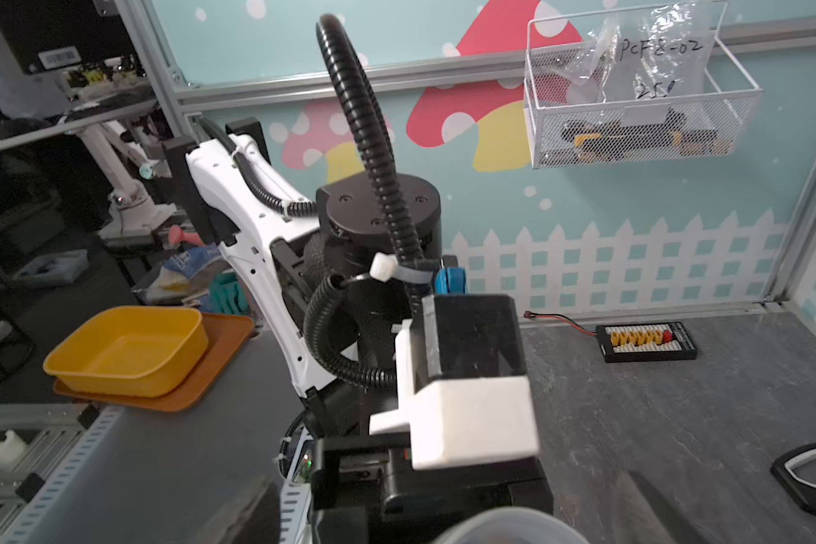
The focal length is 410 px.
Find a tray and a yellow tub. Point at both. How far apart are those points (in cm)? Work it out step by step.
Tray: at (226, 328), depth ≈ 83.1 cm
Yellow tub: at (132, 351), depth ≈ 79.4 cm
Gap in the image plane ≈ 16.8 cm
Depth gap = 83.1 − 79.4 = 3.7 cm
Distance = √(gap in the image plane² + depth gap²) = √(16.8² + 3.7²) = 17.2 cm
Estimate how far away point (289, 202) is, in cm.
34.5
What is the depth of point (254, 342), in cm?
80.1
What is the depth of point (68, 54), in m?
0.639
